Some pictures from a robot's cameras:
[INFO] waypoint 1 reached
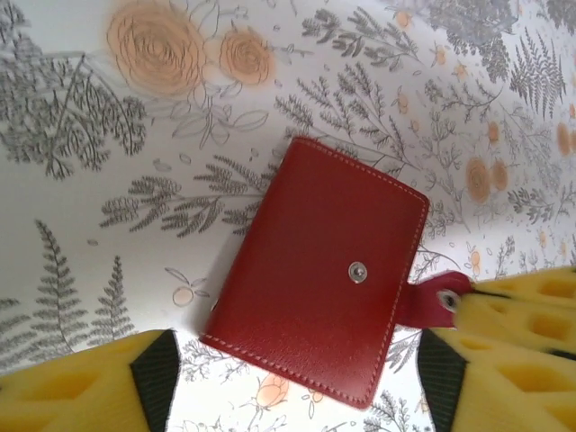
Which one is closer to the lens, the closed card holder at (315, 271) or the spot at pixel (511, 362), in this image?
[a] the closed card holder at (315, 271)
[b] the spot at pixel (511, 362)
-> [b] the spot at pixel (511, 362)
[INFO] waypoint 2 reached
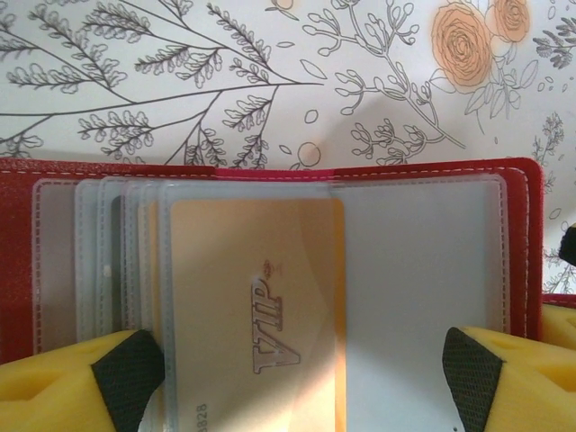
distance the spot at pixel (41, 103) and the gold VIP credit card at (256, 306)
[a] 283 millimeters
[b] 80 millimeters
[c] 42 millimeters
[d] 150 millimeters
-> [b] 80 millimeters
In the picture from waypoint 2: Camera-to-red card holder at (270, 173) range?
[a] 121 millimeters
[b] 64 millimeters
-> [a] 121 millimeters
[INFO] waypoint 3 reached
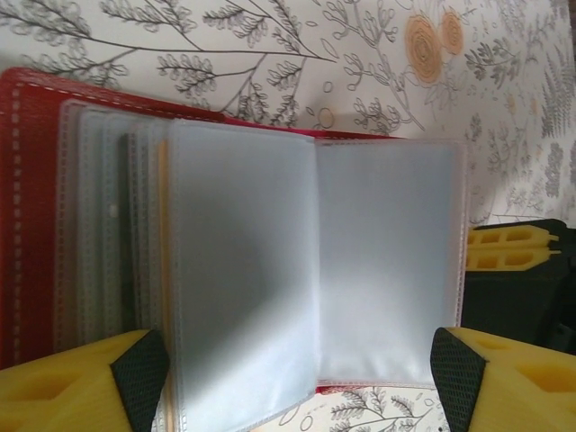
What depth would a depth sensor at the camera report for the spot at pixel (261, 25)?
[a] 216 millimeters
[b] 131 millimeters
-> [b] 131 millimeters
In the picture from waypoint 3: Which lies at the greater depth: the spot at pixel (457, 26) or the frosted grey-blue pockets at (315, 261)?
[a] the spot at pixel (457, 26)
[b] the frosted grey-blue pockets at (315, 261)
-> [a] the spot at pixel (457, 26)
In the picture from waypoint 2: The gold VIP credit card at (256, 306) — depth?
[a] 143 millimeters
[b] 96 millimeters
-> [b] 96 millimeters
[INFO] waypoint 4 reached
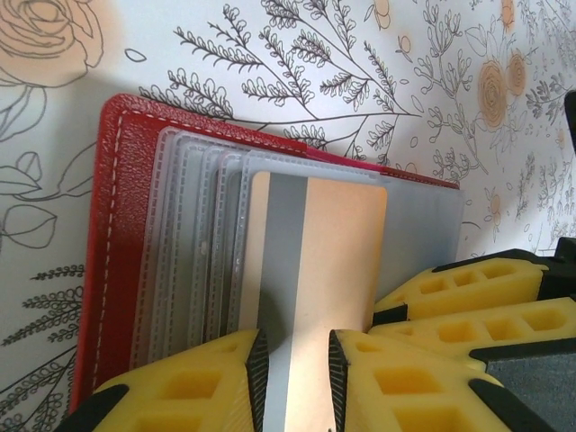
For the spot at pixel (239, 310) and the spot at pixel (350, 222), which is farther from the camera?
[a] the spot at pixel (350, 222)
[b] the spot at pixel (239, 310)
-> [a] the spot at pixel (350, 222)
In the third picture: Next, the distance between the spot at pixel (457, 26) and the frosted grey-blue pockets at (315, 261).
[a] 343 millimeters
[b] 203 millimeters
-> [b] 203 millimeters
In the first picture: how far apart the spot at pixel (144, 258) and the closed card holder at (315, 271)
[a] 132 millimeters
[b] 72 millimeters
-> [b] 72 millimeters
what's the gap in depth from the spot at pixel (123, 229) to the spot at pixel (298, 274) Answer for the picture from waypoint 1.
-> 21 millimeters
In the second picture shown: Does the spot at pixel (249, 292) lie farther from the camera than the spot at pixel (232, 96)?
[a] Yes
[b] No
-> [b] No
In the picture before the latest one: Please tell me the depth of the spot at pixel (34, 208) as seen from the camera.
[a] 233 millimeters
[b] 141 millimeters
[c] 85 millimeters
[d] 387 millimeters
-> [c] 85 millimeters
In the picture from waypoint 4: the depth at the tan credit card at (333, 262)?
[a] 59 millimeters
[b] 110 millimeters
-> [b] 110 millimeters
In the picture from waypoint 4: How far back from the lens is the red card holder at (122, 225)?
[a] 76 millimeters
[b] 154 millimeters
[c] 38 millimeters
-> [a] 76 millimeters
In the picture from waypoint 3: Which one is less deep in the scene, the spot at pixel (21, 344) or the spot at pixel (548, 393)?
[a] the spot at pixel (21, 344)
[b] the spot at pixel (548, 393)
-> [b] the spot at pixel (548, 393)
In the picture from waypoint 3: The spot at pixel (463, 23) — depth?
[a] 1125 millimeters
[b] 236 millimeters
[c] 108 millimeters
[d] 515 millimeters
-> [b] 236 millimeters
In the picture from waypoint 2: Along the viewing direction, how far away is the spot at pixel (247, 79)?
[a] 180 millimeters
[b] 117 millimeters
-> [b] 117 millimeters
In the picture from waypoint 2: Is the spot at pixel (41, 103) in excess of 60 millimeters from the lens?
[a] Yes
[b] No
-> [a] Yes
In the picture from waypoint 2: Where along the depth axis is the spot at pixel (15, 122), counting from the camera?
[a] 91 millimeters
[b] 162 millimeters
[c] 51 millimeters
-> [a] 91 millimeters
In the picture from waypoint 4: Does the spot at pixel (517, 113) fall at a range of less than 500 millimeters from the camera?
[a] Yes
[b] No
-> [a] Yes
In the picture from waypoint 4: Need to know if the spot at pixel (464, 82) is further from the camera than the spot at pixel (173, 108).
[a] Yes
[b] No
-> [a] Yes
